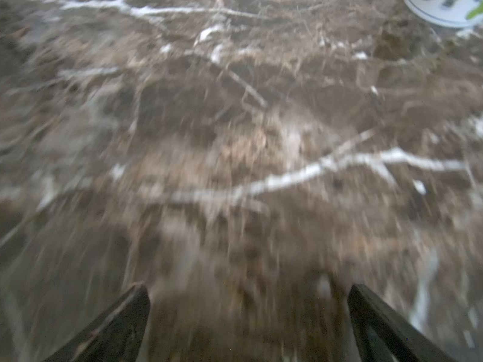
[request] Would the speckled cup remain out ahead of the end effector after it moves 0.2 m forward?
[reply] no
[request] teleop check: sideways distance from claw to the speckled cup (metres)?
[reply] right 0.16 m
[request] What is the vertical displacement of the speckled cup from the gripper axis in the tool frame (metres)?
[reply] up 0.13 m
